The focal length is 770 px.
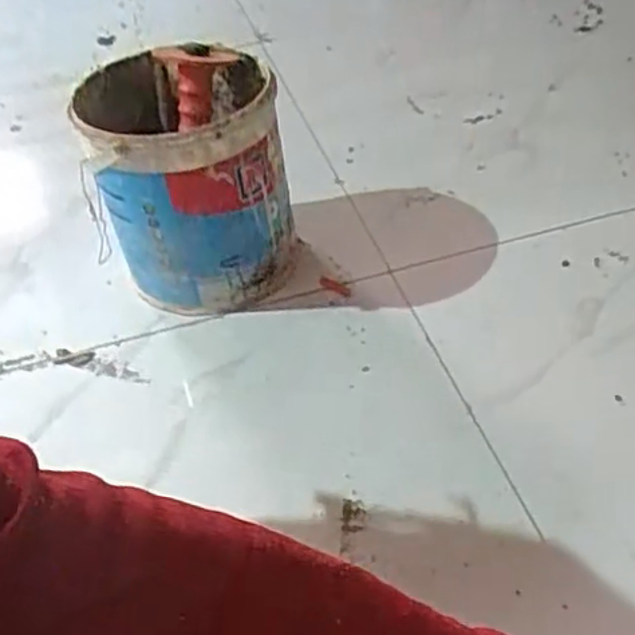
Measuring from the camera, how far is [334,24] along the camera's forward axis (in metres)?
1.19

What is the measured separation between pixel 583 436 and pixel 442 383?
0.13 metres

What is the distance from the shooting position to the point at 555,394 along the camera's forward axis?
0.64m

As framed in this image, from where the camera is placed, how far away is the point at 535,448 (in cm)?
59.9

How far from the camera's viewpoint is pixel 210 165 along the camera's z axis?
0.67 m

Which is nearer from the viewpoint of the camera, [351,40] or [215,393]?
[215,393]

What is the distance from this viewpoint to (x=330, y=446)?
637 mm

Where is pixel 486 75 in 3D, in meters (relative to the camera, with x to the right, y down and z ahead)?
(0.221, -0.311, 1.027)

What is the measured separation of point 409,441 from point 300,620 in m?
0.36

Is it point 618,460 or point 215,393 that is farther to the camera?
point 215,393

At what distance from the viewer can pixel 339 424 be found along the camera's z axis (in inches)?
25.79

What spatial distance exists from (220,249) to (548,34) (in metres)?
0.75

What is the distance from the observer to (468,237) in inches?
32.49

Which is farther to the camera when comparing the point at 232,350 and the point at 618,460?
the point at 232,350

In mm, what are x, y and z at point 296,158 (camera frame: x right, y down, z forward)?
(-25, -199, 1010)

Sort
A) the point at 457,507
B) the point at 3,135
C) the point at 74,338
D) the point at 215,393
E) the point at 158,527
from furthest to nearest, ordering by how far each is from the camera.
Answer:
the point at 3,135, the point at 74,338, the point at 215,393, the point at 457,507, the point at 158,527

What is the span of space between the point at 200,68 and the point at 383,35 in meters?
0.50

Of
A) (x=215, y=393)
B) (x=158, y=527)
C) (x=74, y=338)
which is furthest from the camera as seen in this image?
(x=74, y=338)

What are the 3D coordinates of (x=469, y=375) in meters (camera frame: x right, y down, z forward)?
(0.134, 0.052, 0.670)

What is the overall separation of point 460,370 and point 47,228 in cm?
51.7

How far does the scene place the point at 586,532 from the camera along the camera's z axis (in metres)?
0.54

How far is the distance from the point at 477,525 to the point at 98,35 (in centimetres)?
103.3

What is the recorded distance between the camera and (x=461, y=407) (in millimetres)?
641
